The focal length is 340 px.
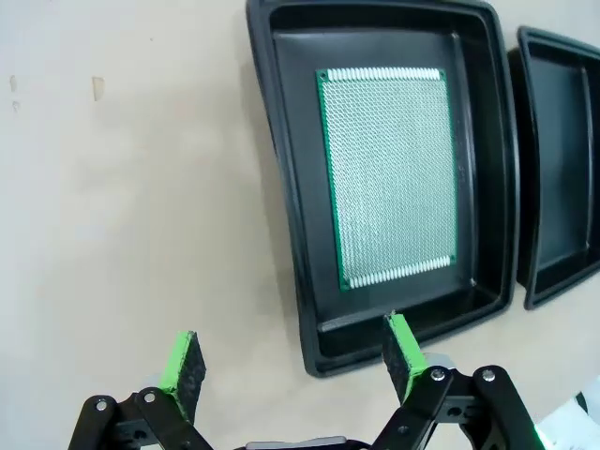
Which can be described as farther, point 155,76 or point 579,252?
point 579,252

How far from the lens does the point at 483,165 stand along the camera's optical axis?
0.180m

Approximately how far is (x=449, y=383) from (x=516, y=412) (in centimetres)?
2.5

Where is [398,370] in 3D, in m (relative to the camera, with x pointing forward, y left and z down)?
(0.116, -0.038, 0.053)

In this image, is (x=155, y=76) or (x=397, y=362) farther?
(x=155, y=76)

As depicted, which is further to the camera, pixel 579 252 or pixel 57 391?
pixel 579 252

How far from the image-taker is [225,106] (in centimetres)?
15.5

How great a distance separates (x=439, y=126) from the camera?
17.9cm

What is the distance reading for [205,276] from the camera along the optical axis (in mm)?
172

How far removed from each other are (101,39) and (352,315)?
207 millimetres

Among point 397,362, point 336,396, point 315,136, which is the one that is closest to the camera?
point 397,362

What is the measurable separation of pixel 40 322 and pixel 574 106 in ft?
1.364

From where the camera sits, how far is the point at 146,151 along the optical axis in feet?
0.498

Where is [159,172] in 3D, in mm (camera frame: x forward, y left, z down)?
(156, 68, -28)

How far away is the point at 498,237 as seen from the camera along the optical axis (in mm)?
181

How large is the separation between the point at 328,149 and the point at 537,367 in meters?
0.304

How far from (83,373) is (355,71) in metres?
0.240

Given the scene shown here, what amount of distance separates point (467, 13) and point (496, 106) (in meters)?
0.054

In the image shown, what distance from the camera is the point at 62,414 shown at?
173mm

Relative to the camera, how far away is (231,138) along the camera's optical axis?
15.9 centimetres

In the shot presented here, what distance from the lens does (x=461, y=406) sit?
0.089 meters

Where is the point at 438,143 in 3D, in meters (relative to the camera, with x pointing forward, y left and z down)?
(0.181, -0.081, -0.049)

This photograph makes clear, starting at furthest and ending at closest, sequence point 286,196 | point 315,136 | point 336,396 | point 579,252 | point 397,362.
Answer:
point 579,252, point 336,396, point 315,136, point 286,196, point 397,362
